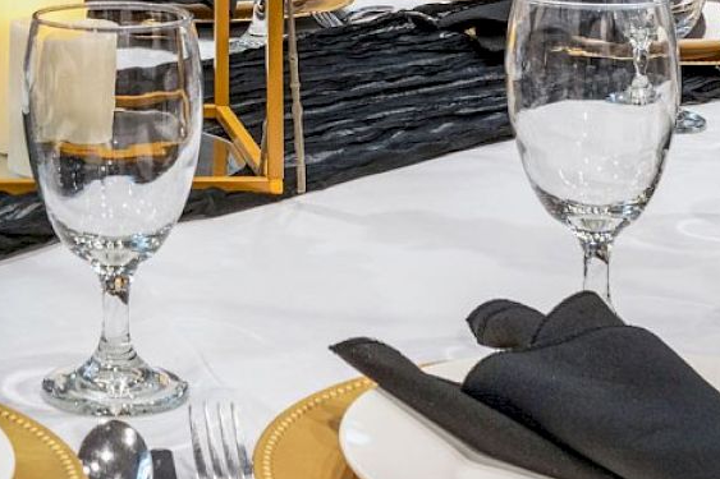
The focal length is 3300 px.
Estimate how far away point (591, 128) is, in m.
1.546
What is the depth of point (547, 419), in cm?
138.6
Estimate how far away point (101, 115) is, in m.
1.459
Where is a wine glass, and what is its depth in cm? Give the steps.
Position in the image: (113, 170)
Edge pixels: (113, 3), (113, 411)
Size in the image = 411 − 3 = 408 px
True size ≈ 18.2 cm
Distance from the camera = focal length × true size / size in the image = 3300 × 18.2 / 408 = 147.2 cm
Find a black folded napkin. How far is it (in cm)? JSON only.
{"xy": [620, 424], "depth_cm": 136.2}
